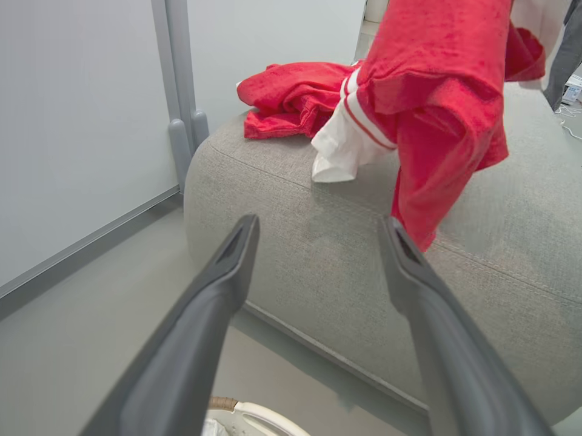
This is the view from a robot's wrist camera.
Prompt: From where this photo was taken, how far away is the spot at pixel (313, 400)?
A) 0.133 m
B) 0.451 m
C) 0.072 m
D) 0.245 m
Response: B

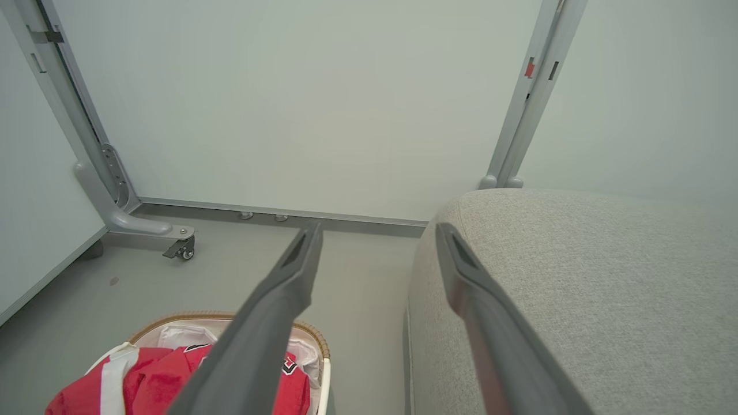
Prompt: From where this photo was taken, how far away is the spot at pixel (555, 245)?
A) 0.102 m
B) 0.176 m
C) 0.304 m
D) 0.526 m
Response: C

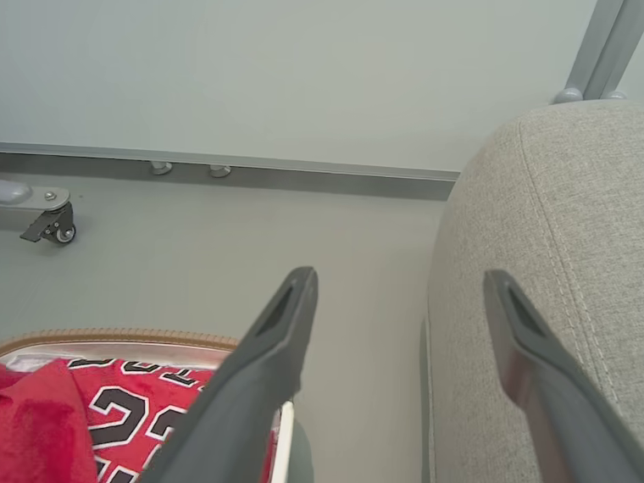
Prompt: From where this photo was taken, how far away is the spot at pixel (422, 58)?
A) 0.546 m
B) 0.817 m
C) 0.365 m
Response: A

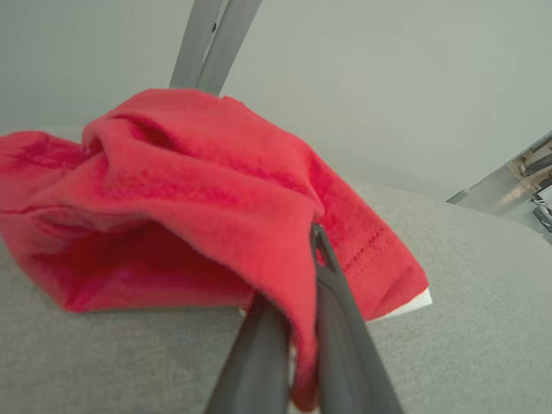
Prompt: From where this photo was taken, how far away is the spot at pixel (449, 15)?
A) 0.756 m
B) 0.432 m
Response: B

